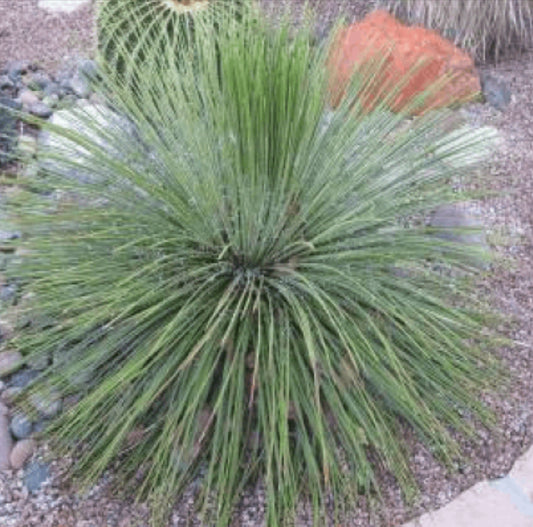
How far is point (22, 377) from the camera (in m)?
2.066
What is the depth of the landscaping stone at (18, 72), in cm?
327.7
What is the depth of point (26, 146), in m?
2.601
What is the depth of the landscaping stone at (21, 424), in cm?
196.5
